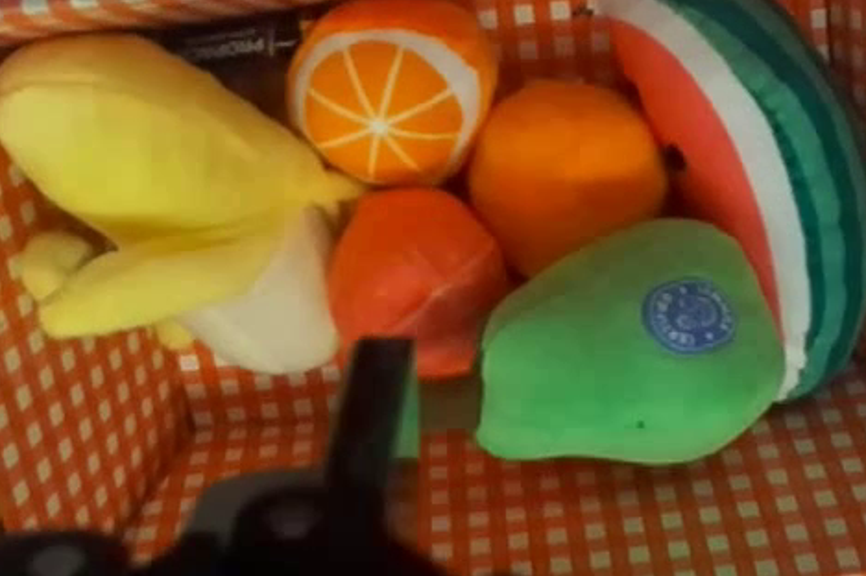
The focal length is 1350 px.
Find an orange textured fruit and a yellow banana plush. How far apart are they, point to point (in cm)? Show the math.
Orange textured fruit: pixel (396, 65), depth ≈ 34.7 cm
Yellow banana plush: pixel (141, 144), depth ≈ 32.3 cm
Offset across the image ≈ 6.2 cm
Depth offset = 34.7 − 32.3 = 2.4 cm
Total distance = √(offset across the image² + depth offset²) = √(6.2² + 2.4²) = 6.6 cm
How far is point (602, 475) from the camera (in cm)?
38.2
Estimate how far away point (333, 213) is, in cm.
36.8
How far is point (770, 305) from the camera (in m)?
0.354
